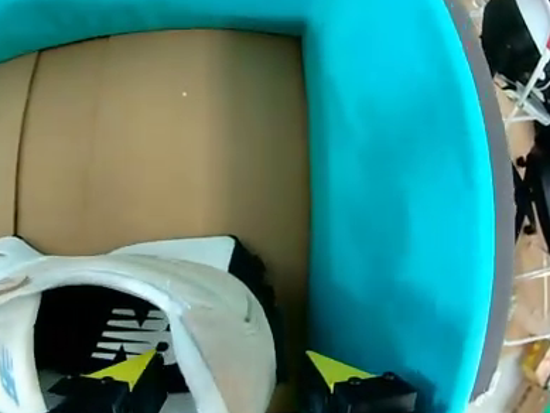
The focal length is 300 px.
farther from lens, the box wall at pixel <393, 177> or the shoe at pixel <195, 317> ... box wall
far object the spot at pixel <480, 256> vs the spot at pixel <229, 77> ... spot at pixel <229, 77>
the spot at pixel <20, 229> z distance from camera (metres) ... 0.153
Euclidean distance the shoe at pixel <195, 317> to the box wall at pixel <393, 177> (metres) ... 0.081
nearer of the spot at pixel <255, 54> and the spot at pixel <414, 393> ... spot at pixel <414, 393>
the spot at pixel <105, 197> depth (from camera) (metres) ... 0.168
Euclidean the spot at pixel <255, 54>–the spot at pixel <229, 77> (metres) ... 0.027
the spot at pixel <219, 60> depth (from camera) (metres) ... 0.190
